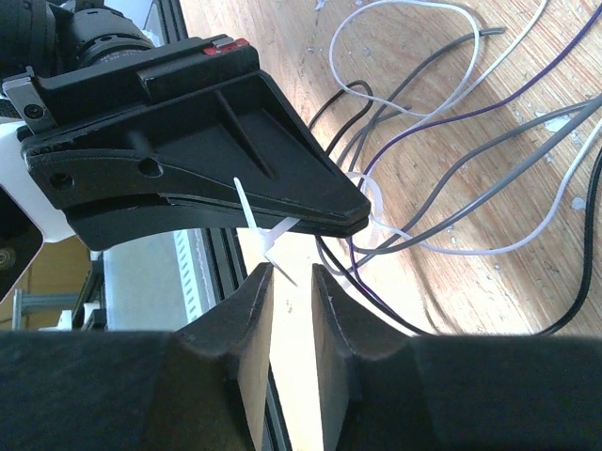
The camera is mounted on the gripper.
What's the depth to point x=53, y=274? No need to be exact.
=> Close to 321 cm.
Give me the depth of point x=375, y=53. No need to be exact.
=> About 23 cm.
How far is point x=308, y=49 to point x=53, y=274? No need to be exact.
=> Roughly 369 cm.
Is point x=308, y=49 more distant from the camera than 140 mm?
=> yes
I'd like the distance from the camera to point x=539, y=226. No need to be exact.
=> Roughly 15 cm from the viewpoint.
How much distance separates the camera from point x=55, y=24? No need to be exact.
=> The depth is 18 cm.
